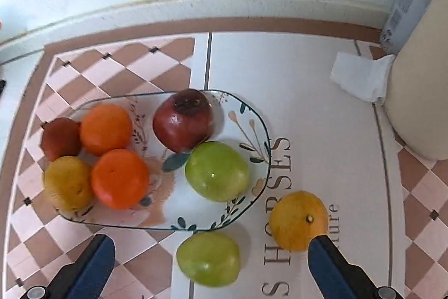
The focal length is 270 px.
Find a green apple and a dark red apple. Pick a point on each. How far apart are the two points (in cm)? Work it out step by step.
Green apple: at (215, 170), depth ≈ 23.7 cm
Dark red apple: at (182, 122), depth ≈ 24.8 cm
Difference in the image plane ≈ 5.5 cm
Depth difference = 24.8 - 23.7 = 1.1 cm
Straight-line distance = √(difference in the image plane² + depth difference²) = √(5.5² + 1.1²) = 5.6 cm
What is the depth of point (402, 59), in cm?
23.8
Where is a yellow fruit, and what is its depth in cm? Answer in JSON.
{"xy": [299, 217], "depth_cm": 21.6}
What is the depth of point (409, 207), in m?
0.252
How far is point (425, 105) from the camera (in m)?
0.216
